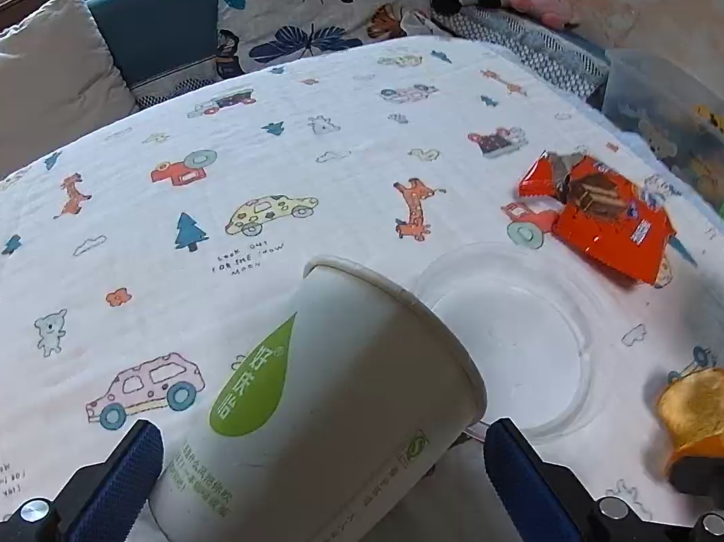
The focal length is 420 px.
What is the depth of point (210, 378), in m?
0.166
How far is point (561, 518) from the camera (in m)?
0.067
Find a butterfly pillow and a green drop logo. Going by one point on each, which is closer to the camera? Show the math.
Butterfly pillow: pixel (289, 5), depth ~ 78.3 cm
Green drop logo: pixel (244, 405), depth ~ 9.6 cm
Compare the depths: 9.6 < 78.3
Closer to the camera: green drop logo
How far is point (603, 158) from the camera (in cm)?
25.4
